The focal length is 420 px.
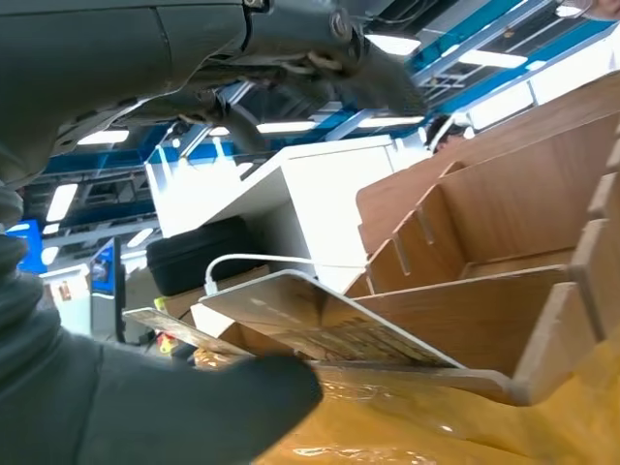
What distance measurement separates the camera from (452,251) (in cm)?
19.7

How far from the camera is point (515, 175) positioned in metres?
0.175

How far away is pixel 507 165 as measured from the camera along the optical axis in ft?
0.579

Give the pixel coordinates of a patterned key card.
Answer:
(335, 330)

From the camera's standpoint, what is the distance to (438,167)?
223 millimetres

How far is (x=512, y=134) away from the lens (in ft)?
0.612

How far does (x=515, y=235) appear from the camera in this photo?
0.182 meters
